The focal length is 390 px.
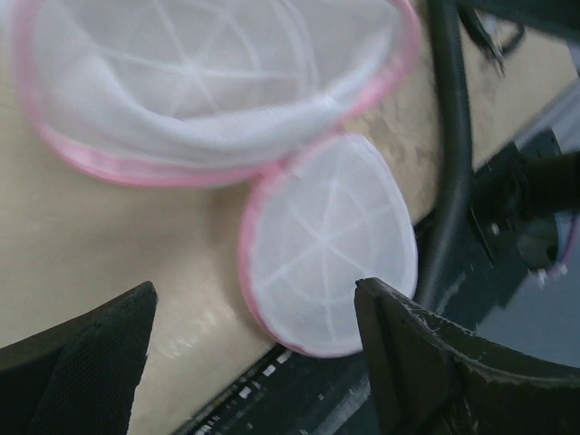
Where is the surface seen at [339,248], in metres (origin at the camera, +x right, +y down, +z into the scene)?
(0.037, 0.024, 0.294)

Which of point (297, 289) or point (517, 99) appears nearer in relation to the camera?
point (297, 289)

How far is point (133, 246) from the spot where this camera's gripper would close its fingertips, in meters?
0.107

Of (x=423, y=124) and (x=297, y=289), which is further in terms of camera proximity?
(x=423, y=124)

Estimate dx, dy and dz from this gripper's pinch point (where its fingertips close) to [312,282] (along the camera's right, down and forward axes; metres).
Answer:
(0.026, 0.020, 0.129)

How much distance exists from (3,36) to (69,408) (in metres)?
0.200

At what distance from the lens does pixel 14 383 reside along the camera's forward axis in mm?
67

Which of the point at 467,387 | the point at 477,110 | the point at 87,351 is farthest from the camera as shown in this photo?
the point at 477,110

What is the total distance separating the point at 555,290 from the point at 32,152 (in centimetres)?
51.3

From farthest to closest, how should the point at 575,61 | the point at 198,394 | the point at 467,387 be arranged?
the point at 575,61 > the point at 198,394 > the point at 467,387

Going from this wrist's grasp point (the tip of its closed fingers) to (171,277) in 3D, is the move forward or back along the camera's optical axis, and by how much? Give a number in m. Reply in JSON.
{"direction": "forward", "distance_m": 0.082}

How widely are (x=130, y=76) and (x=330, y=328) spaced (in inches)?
8.11

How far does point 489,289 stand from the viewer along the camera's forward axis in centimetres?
38.0

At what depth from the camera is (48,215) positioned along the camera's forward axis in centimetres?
20.0

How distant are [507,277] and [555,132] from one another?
0.223 metres

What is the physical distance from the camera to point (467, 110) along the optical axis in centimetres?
35.9

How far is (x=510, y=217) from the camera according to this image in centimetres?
40.3

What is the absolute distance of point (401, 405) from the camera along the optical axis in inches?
4.33

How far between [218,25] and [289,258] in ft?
0.530

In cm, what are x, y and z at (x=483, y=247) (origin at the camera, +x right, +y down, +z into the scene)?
(18.8, 3.0, 38.1)

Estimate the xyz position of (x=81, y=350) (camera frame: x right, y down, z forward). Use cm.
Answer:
(-5.0, 3.1, 9.0)

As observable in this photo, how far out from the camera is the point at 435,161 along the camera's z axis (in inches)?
14.50

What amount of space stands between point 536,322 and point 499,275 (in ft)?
0.271

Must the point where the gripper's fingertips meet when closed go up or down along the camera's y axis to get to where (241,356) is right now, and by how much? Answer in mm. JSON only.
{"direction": "down", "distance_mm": 63}

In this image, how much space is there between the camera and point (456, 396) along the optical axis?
3.03 inches

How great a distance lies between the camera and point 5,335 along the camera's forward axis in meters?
0.185

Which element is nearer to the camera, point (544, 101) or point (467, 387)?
point (467, 387)
